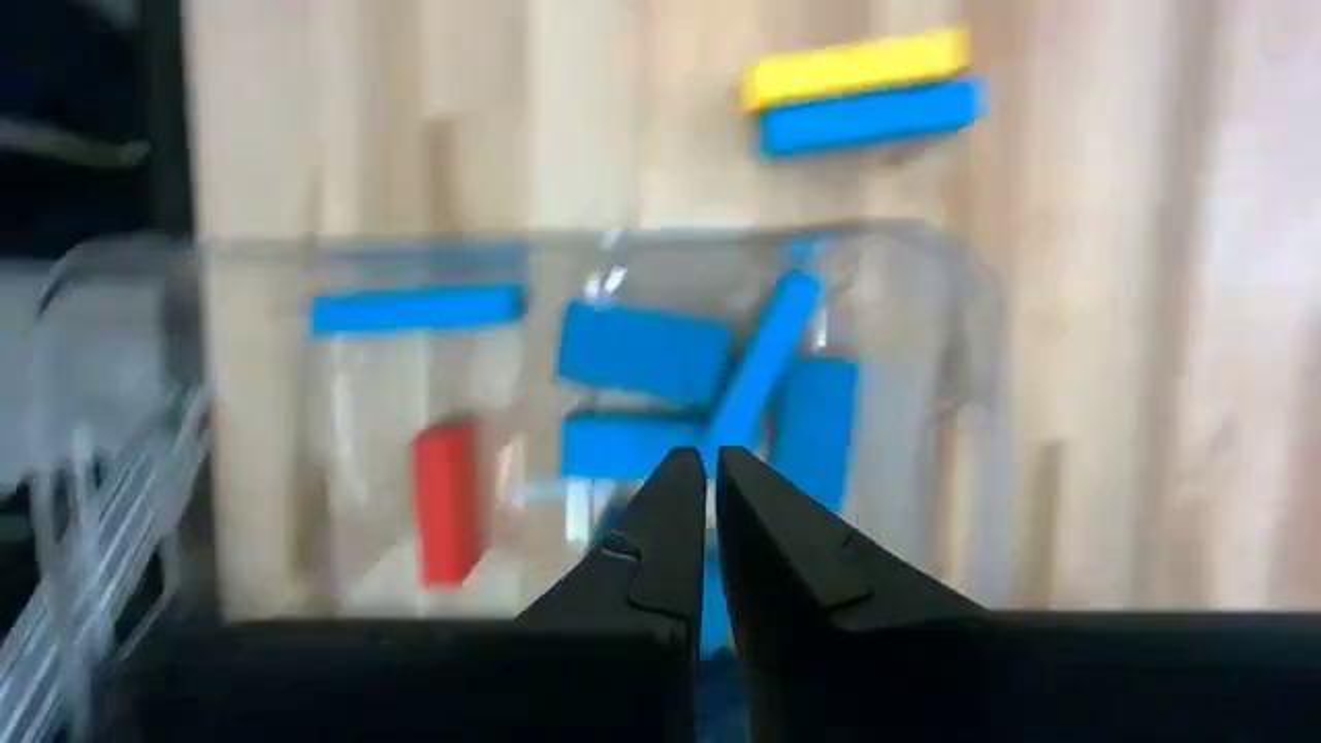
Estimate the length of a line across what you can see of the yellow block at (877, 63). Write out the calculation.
True size ≈ 8.0 cm
Opposite edges: (741, 88), (969, 47)
Apparent size = √((969 − 741)² + (88 − 47)²) = 232 px
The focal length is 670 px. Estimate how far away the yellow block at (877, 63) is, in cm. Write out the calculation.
Depth = focal length × true size ÷ apparent size = 670 × 8.0 ÷ 232 = 23.1 cm
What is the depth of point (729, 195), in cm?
26.6
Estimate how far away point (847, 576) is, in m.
0.066
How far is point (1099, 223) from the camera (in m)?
0.261
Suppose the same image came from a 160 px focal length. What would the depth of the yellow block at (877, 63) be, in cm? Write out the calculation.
Depth = focal length × true size ÷ apparent size = 160 × 8.0 ÷ 232 = 5.5 cm
